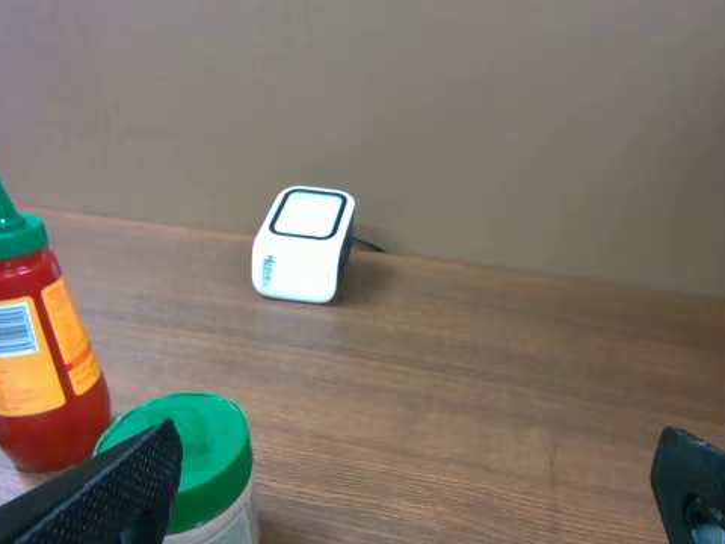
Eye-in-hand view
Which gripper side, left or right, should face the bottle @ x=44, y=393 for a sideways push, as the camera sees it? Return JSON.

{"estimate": "left"}

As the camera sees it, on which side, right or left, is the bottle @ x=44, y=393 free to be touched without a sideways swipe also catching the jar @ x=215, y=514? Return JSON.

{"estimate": "left"}

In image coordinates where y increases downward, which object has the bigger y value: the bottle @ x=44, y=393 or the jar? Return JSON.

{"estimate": "the jar"}

